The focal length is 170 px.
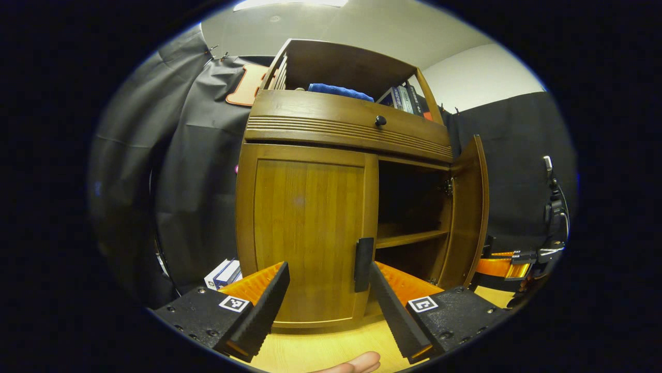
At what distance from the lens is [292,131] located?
11.53 inches

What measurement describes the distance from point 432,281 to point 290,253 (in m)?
0.480

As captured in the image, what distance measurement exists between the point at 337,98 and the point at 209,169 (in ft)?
1.686

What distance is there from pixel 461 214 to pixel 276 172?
478mm

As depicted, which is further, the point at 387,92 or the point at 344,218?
the point at 387,92

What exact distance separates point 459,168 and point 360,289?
0.438 meters

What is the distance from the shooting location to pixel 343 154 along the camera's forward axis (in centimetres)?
31.5

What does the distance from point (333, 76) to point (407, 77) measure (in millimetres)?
393

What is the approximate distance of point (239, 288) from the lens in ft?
0.280

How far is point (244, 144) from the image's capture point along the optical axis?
265mm

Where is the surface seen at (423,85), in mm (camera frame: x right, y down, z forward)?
(405, -510, 493)

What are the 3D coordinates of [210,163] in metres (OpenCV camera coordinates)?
(-0.445, -0.106, 0.490)

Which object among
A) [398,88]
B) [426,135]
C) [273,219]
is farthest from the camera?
[398,88]

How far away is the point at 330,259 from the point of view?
0.966ft

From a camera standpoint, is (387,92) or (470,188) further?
(387,92)

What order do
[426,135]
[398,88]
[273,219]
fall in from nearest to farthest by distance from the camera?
[273,219], [426,135], [398,88]

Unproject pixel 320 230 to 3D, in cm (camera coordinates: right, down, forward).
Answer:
(-1.8, 8.7, 29.4)

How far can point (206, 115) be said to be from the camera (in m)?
0.467

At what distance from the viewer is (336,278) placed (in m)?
0.294

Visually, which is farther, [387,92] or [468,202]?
[387,92]

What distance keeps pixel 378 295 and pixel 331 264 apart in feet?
0.674

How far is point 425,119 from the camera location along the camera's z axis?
1.298 ft

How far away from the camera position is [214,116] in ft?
1.637
